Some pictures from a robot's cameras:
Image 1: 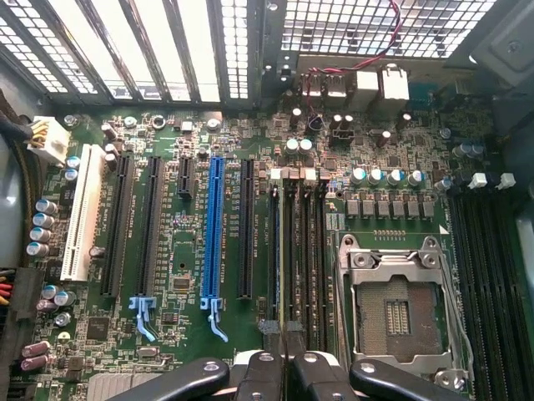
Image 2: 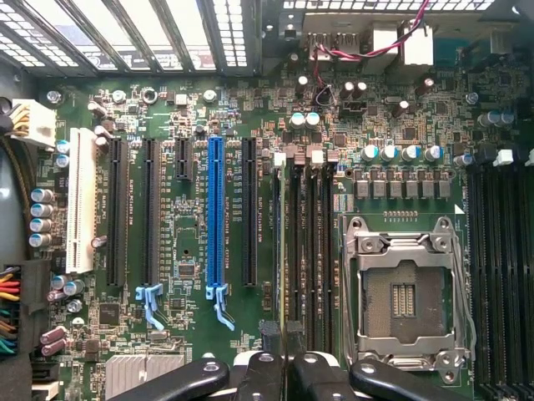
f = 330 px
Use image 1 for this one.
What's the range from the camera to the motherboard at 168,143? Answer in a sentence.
Looking through the camera, the motherboard at 168,143 is about 0.232 m away.

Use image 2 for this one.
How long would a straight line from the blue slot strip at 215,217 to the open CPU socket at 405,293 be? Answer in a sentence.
The 3D distance between the blue slot strip at 215,217 and the open CPU socket at 405,293 comes to 0.126 m.

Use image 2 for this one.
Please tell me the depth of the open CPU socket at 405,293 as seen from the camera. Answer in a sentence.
Judging by eye, the open CPU socket at 405,293 is 0.203 m from the camera.

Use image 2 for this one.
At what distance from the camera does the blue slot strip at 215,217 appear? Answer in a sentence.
The distance between the lens and the blue slot strip at 215,217 is 0.200 m.

